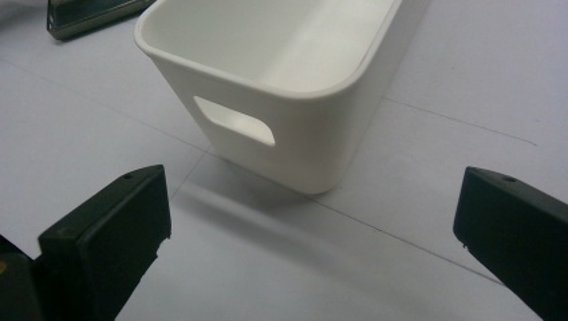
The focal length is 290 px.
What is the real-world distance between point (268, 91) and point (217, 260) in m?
0.111

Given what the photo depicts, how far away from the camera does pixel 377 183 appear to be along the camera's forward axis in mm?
178

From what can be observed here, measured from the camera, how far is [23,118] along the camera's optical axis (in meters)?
0.239

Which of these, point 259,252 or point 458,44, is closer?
point 259,252

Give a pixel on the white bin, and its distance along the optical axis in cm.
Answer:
[281,80], 22.3 cm

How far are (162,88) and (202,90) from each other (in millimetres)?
142

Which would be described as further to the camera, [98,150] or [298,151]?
[98,150]

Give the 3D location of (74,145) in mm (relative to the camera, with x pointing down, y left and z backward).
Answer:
(-11, 158, -218)

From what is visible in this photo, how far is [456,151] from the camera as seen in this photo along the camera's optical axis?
0.601 ft

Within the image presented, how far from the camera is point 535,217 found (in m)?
0.067

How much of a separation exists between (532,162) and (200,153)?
0.689 feet

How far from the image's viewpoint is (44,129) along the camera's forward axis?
230 millimetres

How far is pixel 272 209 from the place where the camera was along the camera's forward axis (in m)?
0.176

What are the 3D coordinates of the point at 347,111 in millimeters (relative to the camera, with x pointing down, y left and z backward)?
(-17, -23, -105)

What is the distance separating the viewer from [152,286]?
16.0 centimetres

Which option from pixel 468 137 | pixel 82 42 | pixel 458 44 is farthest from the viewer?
pixel 82 42

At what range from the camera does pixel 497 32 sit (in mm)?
231

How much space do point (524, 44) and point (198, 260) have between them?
0.922ft
